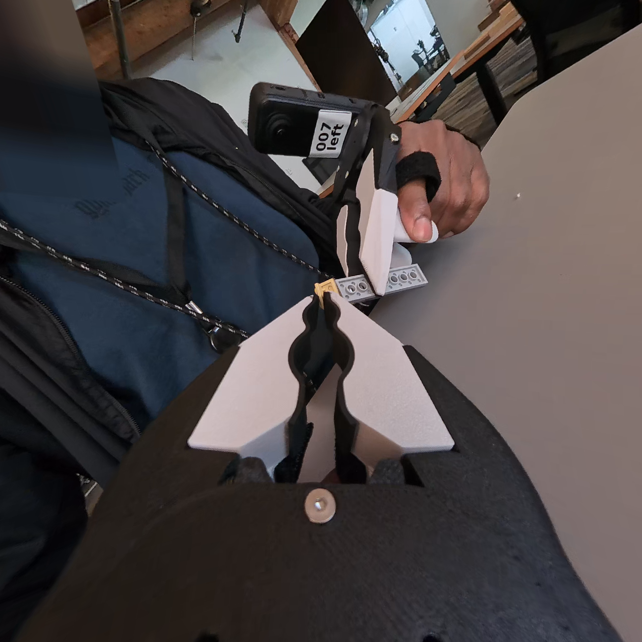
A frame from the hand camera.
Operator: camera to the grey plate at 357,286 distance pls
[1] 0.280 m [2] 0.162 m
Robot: [2] 0.162 m
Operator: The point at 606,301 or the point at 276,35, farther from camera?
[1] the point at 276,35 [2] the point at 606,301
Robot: [1] the point at 276,35
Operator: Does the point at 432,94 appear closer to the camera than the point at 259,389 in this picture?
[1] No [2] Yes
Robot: [1] No
